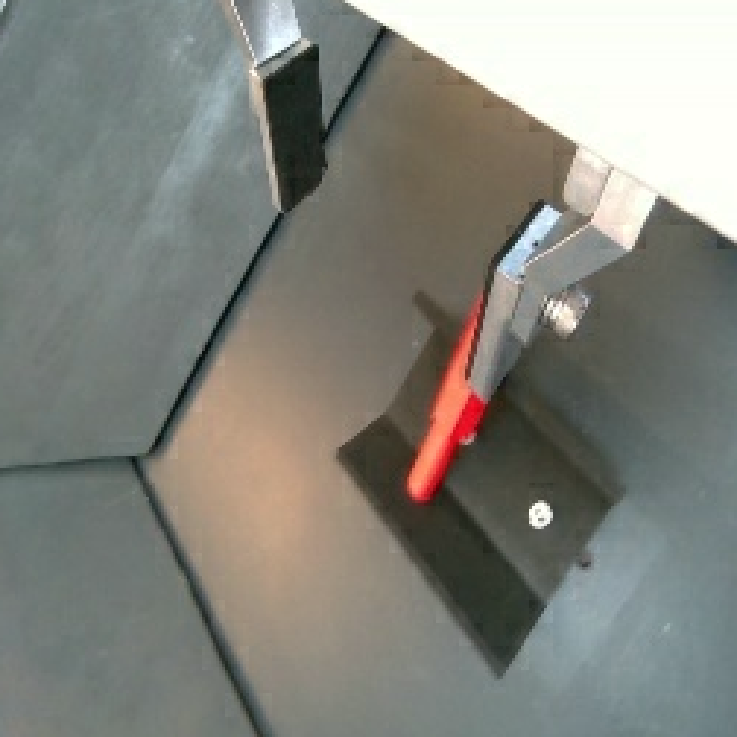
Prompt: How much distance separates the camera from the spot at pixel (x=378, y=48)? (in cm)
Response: 34.1

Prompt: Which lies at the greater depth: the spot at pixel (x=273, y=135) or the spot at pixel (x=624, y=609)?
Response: spot at pixel (x=624, y=609)

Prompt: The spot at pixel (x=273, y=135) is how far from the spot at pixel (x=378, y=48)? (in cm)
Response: 23.6

